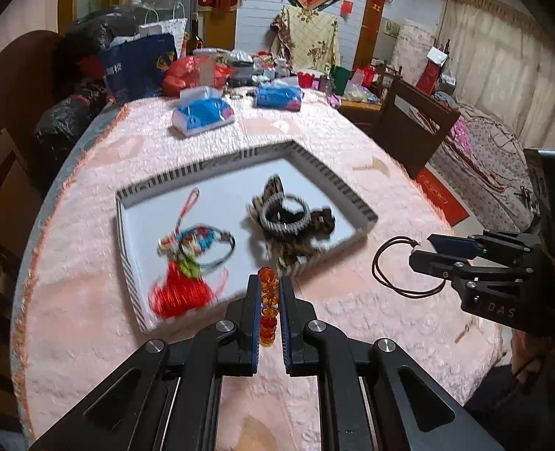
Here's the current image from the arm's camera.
Judging by eye, point (395, 245) is 33cm from the camera.
distance from point (368, 235) to point (240, 47) is roughly 289cm
Point (131, 84) and point (388, 72) are 337cm apart.
